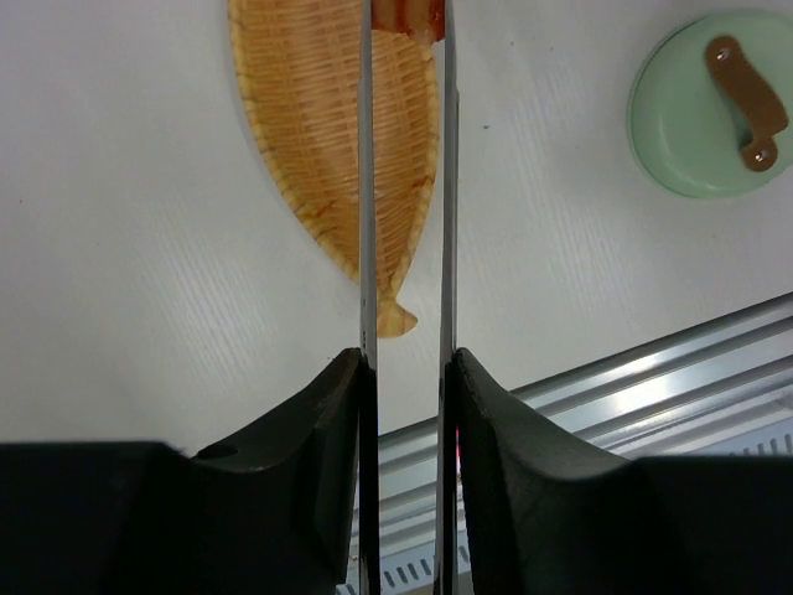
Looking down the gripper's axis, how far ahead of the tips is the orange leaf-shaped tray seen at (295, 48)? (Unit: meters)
0.209 m.

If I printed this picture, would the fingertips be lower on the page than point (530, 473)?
No.

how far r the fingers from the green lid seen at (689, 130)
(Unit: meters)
0.247 m.

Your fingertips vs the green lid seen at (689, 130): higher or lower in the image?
Lower.

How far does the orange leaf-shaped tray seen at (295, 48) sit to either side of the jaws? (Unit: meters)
Left: 0.066 m.

